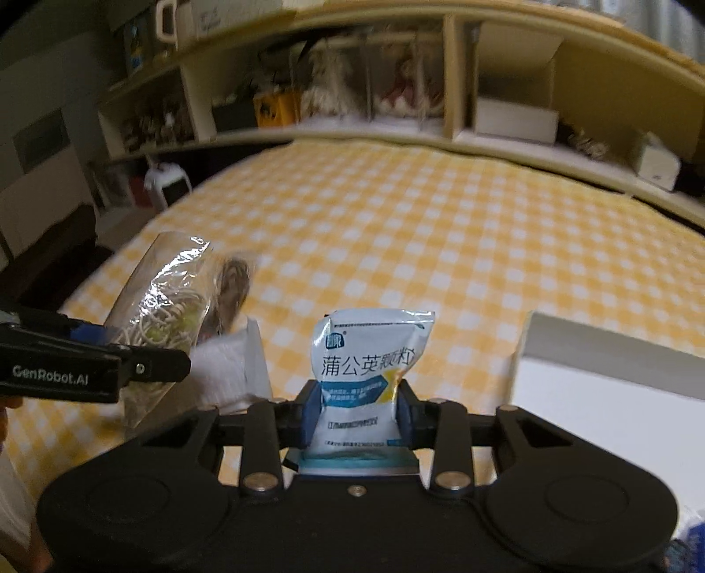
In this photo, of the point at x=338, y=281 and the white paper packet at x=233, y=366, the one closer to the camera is the white paper packet at x=233, y=366.
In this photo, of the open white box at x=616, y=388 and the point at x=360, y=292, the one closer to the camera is the open white box at x=616, y=388.
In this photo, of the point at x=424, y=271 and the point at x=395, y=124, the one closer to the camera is the point at x=424, y=271.
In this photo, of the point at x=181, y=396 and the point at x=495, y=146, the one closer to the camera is the point at x=181, y=396.
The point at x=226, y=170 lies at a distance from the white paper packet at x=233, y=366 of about 467 millimeters.
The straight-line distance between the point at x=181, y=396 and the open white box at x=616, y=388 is 374 millimeters.
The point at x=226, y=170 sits 568 millimeters from the camera.
